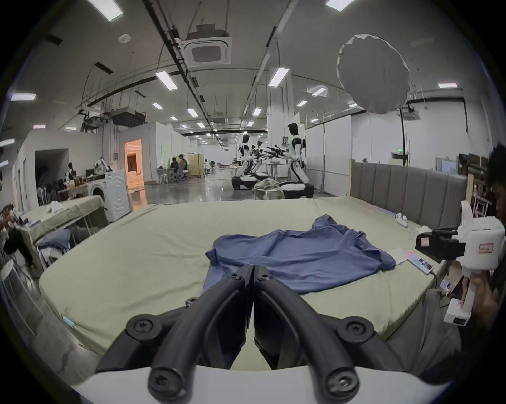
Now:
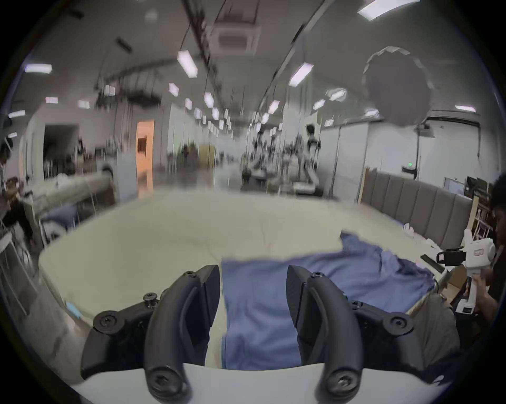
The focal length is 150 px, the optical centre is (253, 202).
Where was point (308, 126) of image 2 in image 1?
[290, 126]
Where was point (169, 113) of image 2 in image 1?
[154, 129]
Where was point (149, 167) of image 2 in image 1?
[141, 183]
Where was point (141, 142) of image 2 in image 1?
[130, 160]
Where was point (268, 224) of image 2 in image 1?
[249, 231]
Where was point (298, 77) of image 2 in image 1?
[276, 80]
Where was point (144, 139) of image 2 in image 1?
[133, 156]
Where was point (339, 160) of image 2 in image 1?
[326, 156]
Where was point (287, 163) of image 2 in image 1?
[275, 165]
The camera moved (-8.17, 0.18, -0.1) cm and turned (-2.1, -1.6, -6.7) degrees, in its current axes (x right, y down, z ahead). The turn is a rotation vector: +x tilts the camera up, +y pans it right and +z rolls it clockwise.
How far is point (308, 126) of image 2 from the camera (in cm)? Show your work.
Match in image 1: (290, 126)
Lens distortion: too large to triangulate
Depth by eye: about 253.9 cm
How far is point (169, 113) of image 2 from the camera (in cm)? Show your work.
Match in image 1: (154, 129)
Lens distortion: too large to triangulate
Depth by eye: about 560.8 cm
